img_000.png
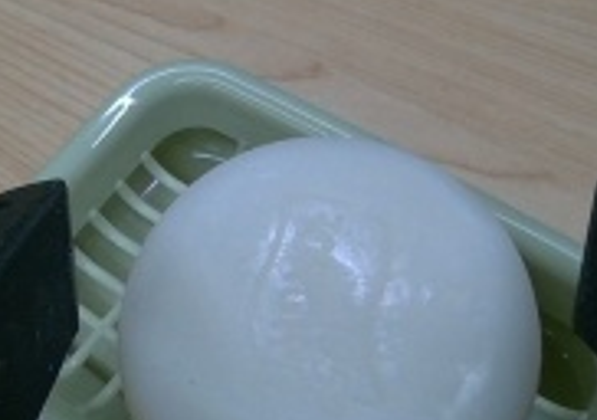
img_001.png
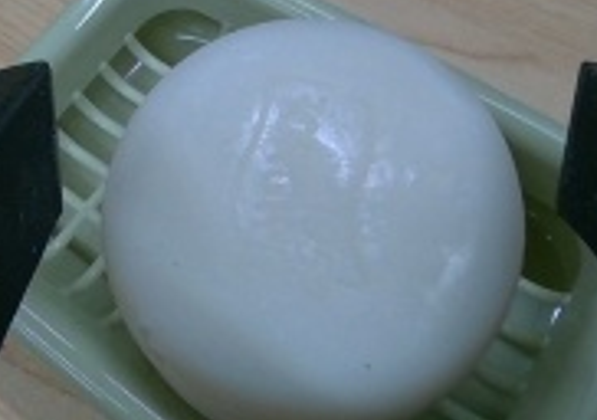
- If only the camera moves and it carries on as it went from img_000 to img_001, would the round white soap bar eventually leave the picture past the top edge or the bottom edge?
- The top edge
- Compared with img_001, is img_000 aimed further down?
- No
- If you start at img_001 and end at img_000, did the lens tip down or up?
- Up
